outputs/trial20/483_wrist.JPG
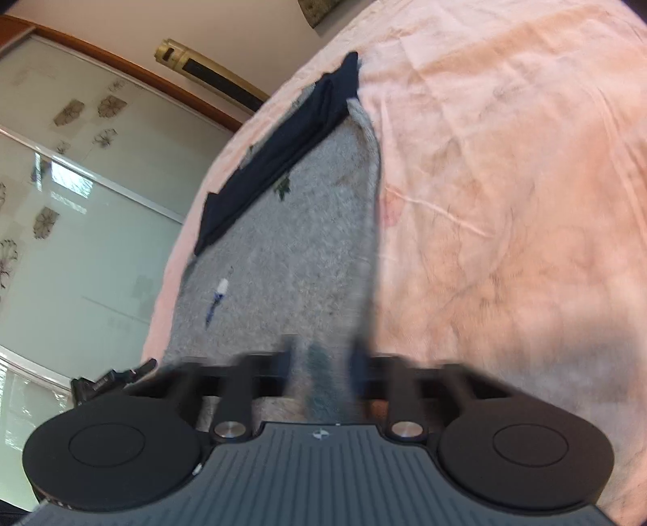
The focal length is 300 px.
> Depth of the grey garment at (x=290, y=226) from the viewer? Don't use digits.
Twenty-seven centimetres
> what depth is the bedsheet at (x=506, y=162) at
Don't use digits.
Twelve centimetres
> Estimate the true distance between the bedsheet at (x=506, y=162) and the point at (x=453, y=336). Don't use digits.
Eight centimetres
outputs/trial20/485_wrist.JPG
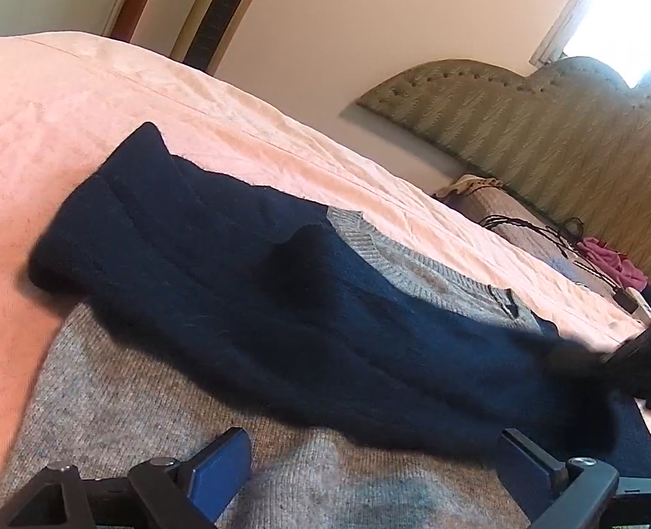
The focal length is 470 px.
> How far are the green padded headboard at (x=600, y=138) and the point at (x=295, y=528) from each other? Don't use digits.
One hundred fifty-three centimetres
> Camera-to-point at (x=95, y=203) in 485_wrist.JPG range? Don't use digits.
Eighteen centimetres
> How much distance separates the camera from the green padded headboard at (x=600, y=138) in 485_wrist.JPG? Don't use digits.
One hundred twenty-eight centimetres
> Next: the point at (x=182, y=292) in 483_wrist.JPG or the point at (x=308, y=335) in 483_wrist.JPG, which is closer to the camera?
The point at (x=308, y=335) in 483_wrist.JPG
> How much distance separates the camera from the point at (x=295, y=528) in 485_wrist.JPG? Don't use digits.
Twelve centimetres
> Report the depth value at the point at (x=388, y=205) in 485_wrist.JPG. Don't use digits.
Forty-seven centimetres
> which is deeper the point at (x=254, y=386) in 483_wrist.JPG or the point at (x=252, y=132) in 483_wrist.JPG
The point at (x=252, y=132) in 483_wrist.JPG
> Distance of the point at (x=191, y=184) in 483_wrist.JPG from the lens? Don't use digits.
One hundred twenty-eight centimetres
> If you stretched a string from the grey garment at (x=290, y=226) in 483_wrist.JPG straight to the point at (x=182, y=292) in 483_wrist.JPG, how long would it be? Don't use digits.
Thirty-three centimetres
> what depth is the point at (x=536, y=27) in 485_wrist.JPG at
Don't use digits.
One hundred twenty centimetres
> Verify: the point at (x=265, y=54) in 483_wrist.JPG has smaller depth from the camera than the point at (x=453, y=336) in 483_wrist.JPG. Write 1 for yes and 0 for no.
0
